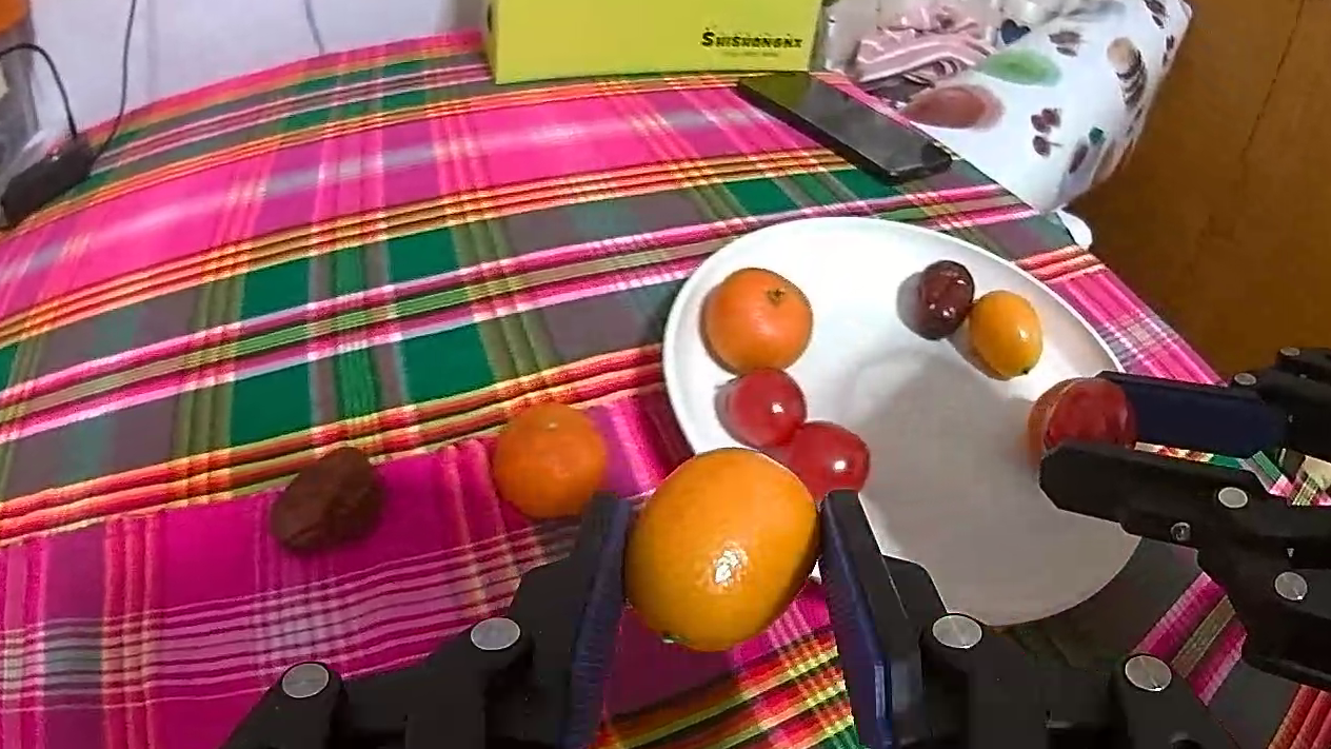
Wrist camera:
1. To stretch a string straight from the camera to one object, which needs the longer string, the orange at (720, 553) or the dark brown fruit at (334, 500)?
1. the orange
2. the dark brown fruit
2
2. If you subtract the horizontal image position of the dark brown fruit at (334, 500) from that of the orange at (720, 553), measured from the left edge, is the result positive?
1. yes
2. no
1
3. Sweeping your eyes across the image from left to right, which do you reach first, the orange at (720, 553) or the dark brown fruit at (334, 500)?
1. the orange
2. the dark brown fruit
2
